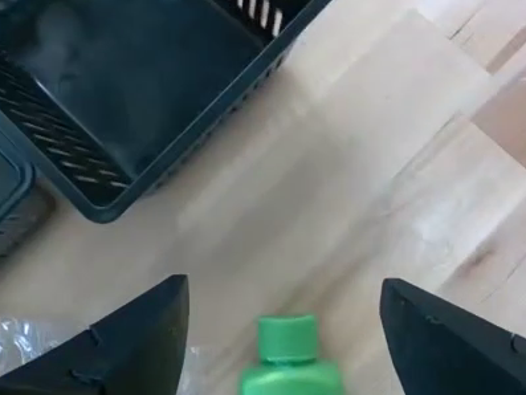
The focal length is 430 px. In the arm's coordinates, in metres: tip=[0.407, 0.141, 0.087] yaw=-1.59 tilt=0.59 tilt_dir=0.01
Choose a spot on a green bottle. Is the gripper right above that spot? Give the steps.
Green bottle: pixel (290, 389)
Where the gripper would land: (276, 313)
Gap right in the image: about 0.004 m
Gap up in the image: about -0.026 m
Image right, in the arm's axes = (cos(yaw), sin(yaw)) = (cos(-1.59), sin(-1.59)) = (-0.019, -1.000)
Image up, in the arm's axes = (-sin(yaw), cos(yaw)) = (1.000, -0.019)
Move = gap right * image right + gap up * image up = 0.004 * (-0.019, -1.000) + (-0.026) * (1.000, -0.019) = (-0.026, -0.004) m
New position = tip + move = (0.407, 0.141) + (-0.026, -0.004) = (0.381, 0.137) m
Length of the move = sqrt((-0.026)^2 + (-0.004)^2) = 0.026 m
Lined up (within 0.02 m)? 0.026 >= 0.02, so no
